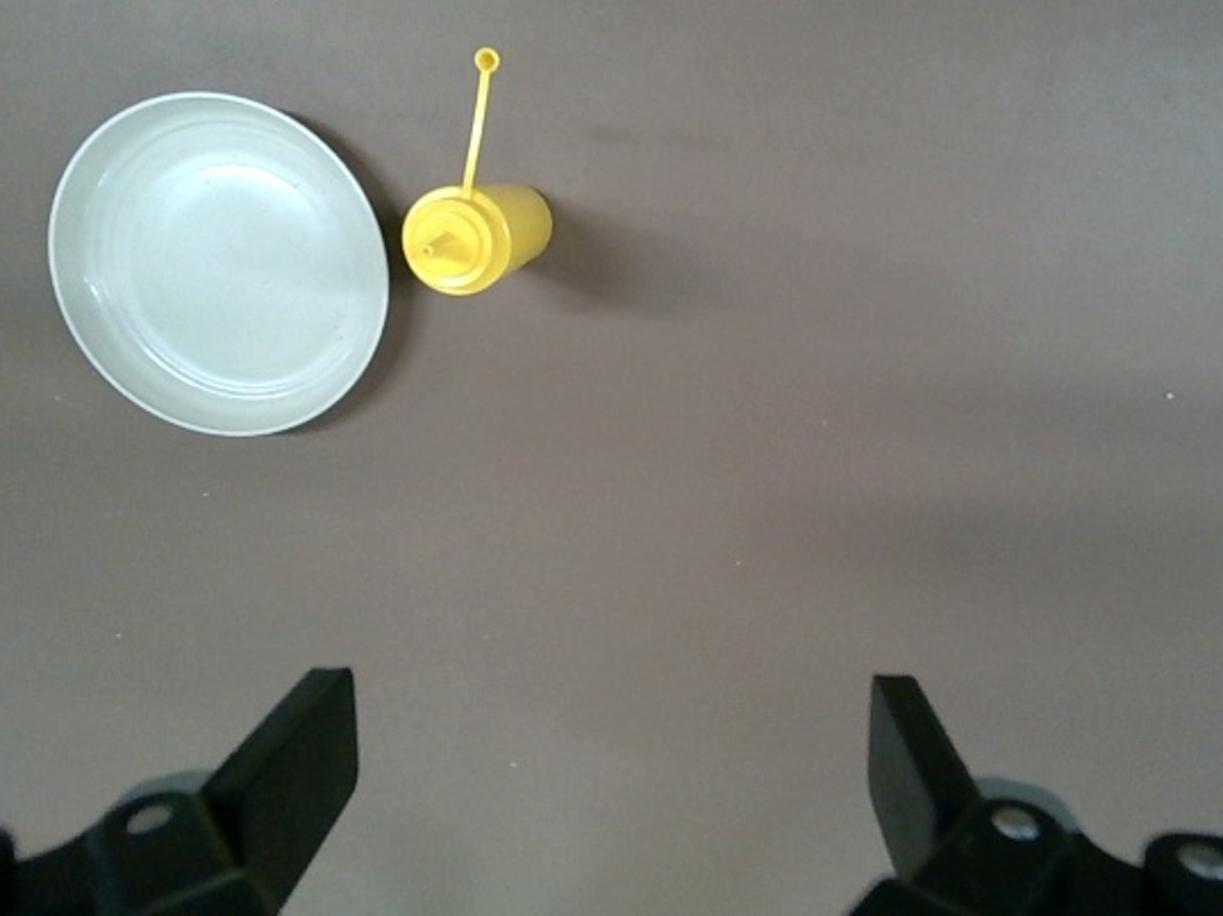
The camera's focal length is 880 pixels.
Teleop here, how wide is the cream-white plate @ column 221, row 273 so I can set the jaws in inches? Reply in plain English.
That'd be about 7.8 inches.
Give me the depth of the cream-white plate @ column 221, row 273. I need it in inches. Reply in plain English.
Roughly 20.5 inches.
